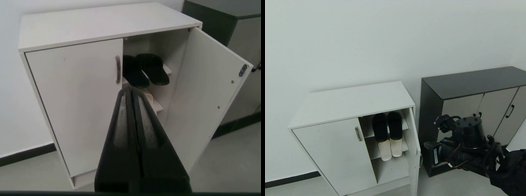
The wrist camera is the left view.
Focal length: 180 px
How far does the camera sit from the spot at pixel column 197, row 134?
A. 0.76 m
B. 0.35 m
A
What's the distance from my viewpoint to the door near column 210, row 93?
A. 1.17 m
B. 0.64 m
B
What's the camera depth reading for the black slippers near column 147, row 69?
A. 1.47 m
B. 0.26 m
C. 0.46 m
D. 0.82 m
D
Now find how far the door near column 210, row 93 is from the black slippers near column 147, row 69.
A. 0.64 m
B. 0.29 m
B
